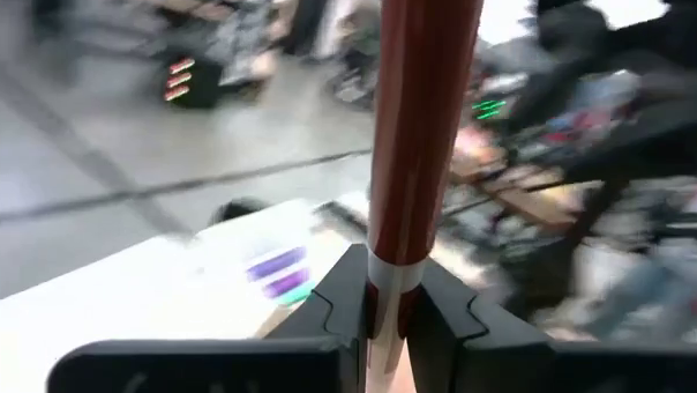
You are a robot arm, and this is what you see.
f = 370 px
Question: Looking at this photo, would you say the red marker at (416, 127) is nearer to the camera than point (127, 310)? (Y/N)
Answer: Y

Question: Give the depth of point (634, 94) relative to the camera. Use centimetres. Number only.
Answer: 19.3

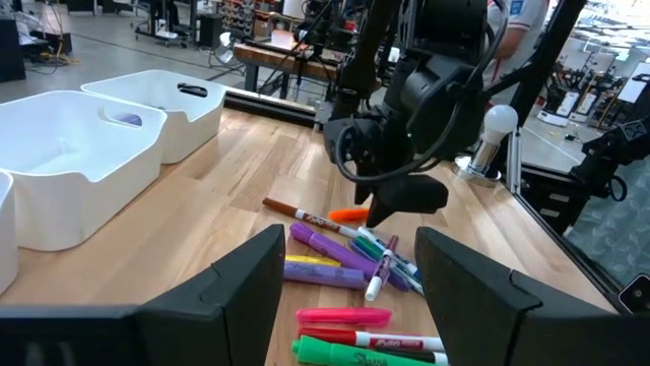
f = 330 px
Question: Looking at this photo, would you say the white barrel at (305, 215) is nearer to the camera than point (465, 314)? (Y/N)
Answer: N

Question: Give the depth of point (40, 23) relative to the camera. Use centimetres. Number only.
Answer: 343.8

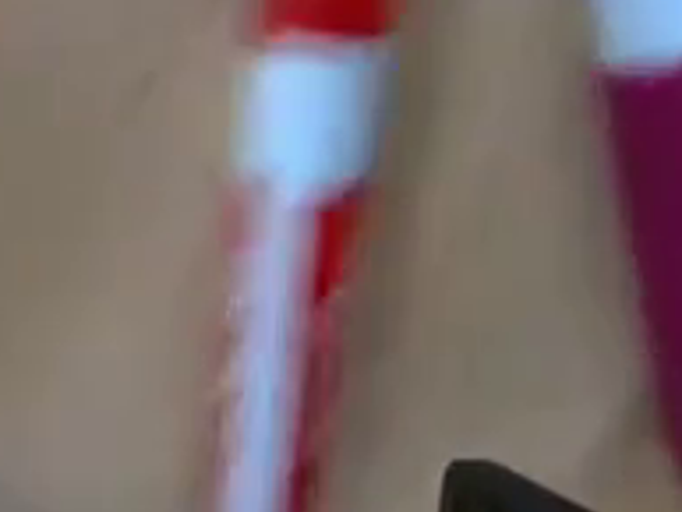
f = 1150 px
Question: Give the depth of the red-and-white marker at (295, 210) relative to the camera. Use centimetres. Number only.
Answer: 10.4

